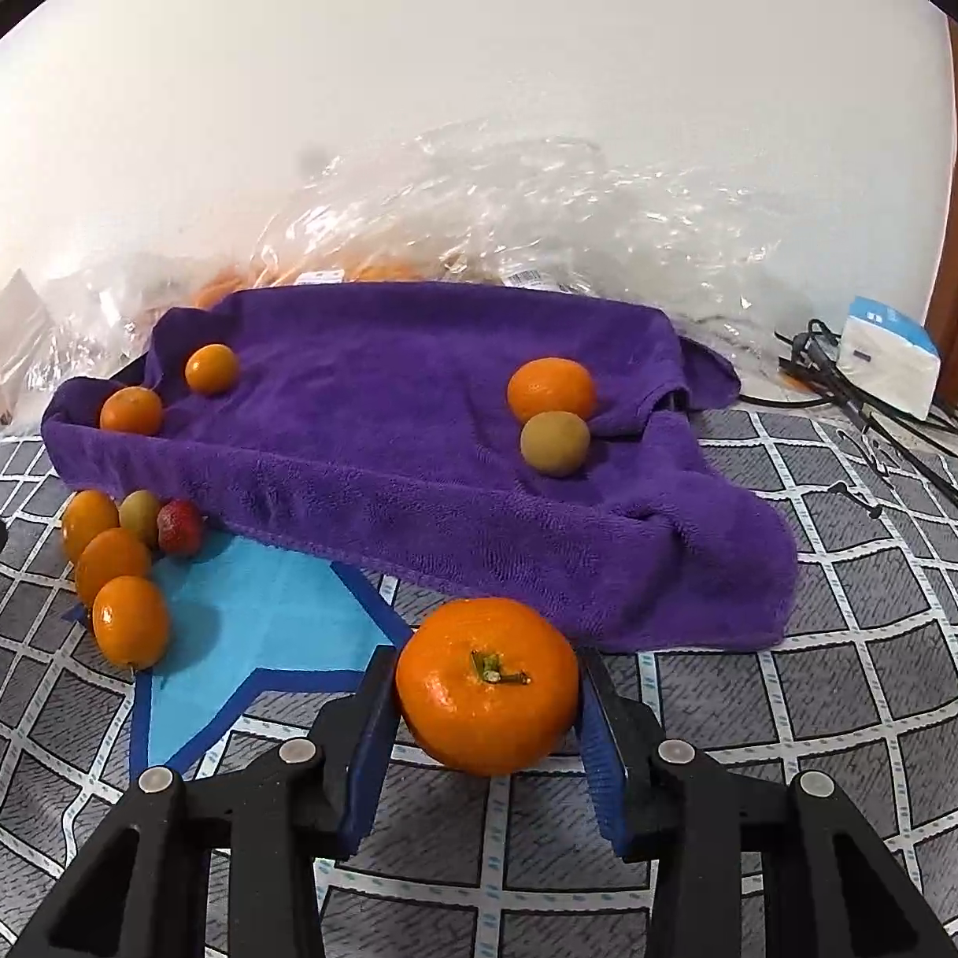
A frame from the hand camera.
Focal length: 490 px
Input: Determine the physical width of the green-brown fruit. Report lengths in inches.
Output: 1in
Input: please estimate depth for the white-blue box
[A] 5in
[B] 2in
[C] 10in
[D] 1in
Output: C
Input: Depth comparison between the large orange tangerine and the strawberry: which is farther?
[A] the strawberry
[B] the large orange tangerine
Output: A
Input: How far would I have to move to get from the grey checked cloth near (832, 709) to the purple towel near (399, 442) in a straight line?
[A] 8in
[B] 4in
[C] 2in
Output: A
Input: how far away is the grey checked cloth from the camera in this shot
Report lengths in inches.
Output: 5in
